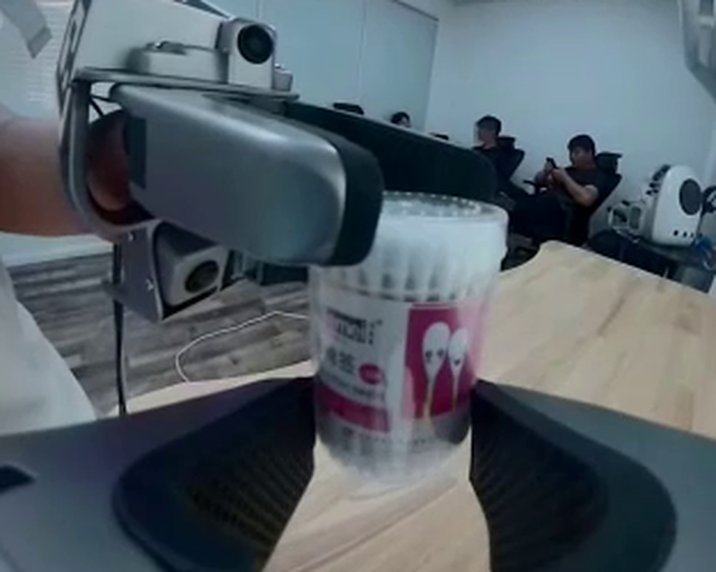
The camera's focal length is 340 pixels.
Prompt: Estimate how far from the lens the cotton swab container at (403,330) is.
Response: 7.8 centimetres.

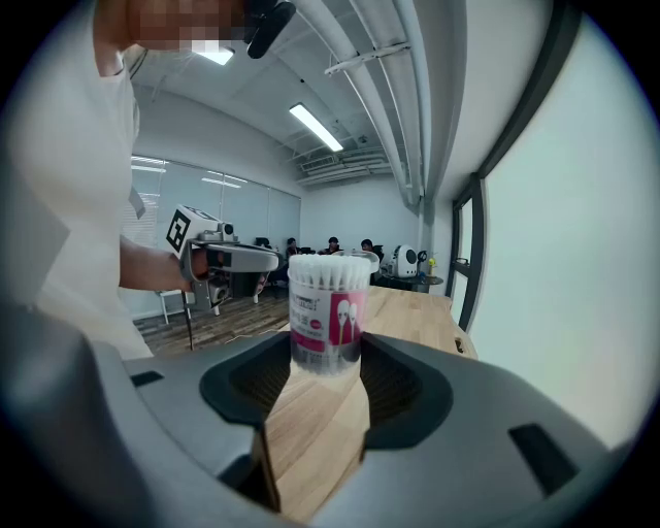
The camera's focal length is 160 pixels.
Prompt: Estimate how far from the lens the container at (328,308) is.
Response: 7.4 centimetres.

